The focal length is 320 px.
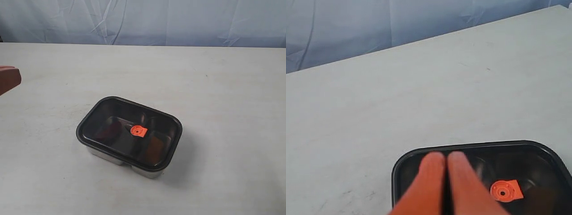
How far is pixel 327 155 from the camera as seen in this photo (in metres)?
0.497

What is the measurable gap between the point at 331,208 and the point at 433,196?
1.260 ft

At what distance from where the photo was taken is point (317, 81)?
637 mm

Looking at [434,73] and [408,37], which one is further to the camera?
[408,37]

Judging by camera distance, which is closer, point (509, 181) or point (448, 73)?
point (509, 181)

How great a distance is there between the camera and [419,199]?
8.5 centimetres

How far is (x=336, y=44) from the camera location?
73.6cm

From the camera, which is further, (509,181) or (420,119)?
(420,119)

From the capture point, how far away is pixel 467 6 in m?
0.865

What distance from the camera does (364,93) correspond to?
0.615m

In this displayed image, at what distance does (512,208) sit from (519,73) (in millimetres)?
374

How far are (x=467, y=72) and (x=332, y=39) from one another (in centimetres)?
31.3

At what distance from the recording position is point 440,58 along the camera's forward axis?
72.5cm

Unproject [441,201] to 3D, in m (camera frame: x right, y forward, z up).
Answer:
(0.003, 0.087, -0.025)

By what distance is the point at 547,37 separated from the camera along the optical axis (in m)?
0.825

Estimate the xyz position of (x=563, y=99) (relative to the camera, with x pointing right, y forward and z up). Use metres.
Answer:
(0.268, 0.624, 0.015)

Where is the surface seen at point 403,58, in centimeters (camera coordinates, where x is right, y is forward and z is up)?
(-5.8, 71.7, 11.2)

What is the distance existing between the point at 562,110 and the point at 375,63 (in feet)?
1.303

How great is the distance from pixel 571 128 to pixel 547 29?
1.294 feet

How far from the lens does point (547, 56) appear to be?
752 mm

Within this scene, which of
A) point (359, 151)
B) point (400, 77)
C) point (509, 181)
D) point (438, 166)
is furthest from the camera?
point (400, 77)

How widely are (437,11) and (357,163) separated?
0.495 metres

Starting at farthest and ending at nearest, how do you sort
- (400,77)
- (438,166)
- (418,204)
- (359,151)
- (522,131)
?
(400,77) → (522,131) → (359,151) → (438,166) → (418,204)
